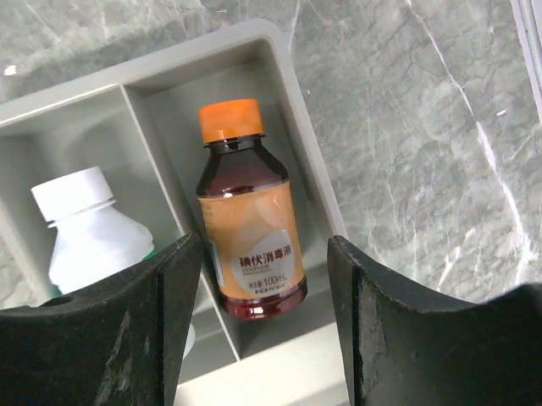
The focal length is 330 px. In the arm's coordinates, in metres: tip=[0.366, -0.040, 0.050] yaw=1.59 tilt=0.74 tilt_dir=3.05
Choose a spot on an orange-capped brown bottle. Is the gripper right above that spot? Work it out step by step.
Orange-capped brown bottle: at (250, 228)
Going straight down, the gripper lands at: (270, 238)
Gap right in the image ≈ -0.010 m
Gap up in the image ≈ 0.005 m
Image right, in the arm's axes = (cos(yaw), sin(yaw)) = (cos(1.59), sin(1.59)) = (-0.019, 1.000)
Image up, in the arm's axes = (-sin(yaw), cos(yaw)) = (-1.000, -0.019)
Move = gap right × image right + gap up × image up = -0.010 × (-0.019, 1.000) + 0.005 × (-1.000, -0.019) = (-0.005, -0.010) m
Goal = tip + move = (0.366, -0.040) + (-0.005, -0.010) = (0.361, -0.050) m
Length of the move = √((-0.005)² + (-0.010)²) = 0.011 m
Lined up (within 0.02 m)? 0.011 < 0.02, so yes
